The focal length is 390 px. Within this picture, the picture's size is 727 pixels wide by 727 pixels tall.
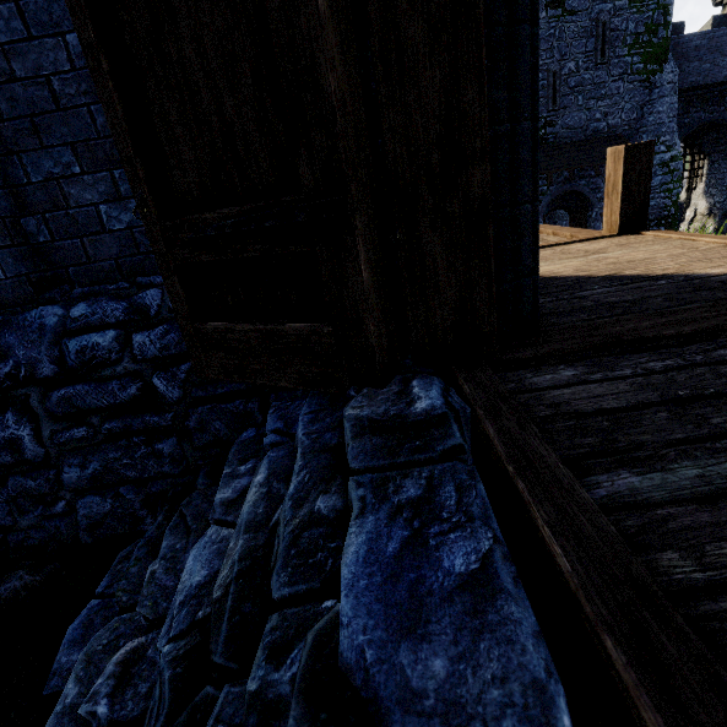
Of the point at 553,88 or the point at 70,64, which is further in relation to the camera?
the point at 553,88

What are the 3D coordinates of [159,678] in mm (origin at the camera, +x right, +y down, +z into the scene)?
(-707, 1095, 1405)

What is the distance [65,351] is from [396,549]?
2.54 metres

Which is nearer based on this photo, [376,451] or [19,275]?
[376,451]

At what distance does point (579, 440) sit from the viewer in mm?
1314

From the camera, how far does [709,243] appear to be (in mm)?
3543

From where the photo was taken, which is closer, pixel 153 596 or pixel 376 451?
pixel 376 451

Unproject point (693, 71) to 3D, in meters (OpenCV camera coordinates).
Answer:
(18.51, -16.39, 21.30)

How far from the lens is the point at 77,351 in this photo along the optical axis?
2533 millimetres

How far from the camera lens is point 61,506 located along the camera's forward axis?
272cm

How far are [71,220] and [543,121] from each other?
77.1ft

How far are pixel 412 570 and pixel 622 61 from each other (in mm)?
26778

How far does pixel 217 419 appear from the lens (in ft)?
8.57

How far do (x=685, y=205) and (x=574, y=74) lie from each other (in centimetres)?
1622

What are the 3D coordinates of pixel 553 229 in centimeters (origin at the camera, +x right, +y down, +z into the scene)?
(307, -216, 623)

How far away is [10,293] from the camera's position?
8.71 ft

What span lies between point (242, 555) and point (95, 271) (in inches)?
96.2

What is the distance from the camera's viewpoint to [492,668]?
0.79m

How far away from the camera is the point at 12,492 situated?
8.81 feet

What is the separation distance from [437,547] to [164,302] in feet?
7.91

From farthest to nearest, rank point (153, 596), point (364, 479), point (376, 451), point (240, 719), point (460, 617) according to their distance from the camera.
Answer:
1. point (153, 596)
2. point (376, 451)
3. point (364, 479)
4. point (240, 719)
5. point (460, 617)

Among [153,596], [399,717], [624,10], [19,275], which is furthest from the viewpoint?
[624,10]

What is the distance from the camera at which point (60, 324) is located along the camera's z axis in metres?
2.64
